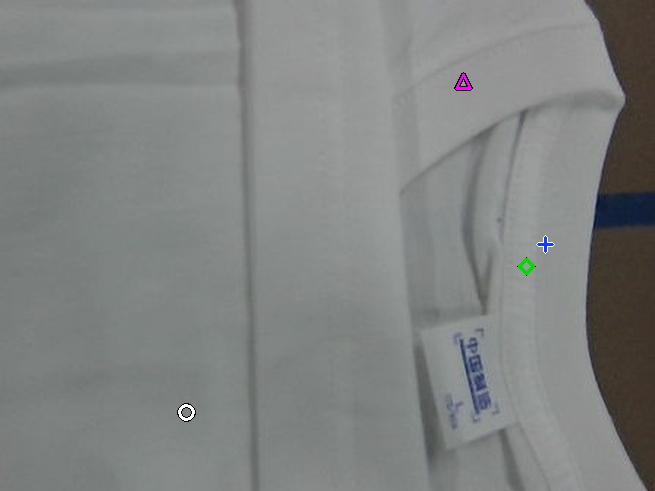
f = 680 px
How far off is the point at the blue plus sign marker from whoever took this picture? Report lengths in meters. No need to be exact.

0.19 meters

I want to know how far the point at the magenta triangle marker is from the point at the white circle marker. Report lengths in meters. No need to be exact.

0.11 meters

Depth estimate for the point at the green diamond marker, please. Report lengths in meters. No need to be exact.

0.19 meters

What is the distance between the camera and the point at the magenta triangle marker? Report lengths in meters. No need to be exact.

0.18 meters

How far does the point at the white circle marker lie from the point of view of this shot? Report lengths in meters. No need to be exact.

0.16 meters

